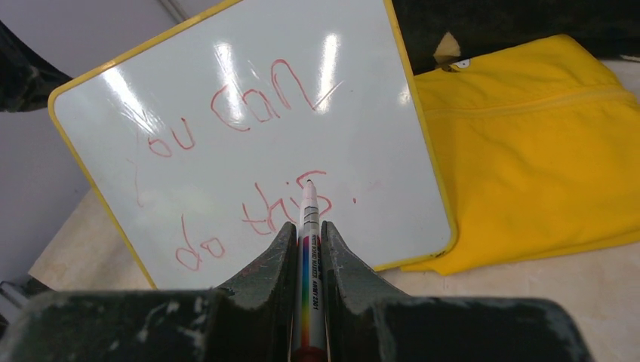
The camera sees the white marker seen at (308, 250) at a depth of 12 centimeters.
The camera sees the spot at (205, 47) at a depth of 28 centimeters.
The camera sees the spot at (390, 210) at a depth of 30 centimeters.
The camera sees the whiteboard seen at (250, 128) at a depth of 30 centimeters.
The camera sees the folded yellow cloth seen at (528, 151) at a depth of 31 centimeters.
The camera sees the spot at (159, 101) at a depth of 31 centimeters.
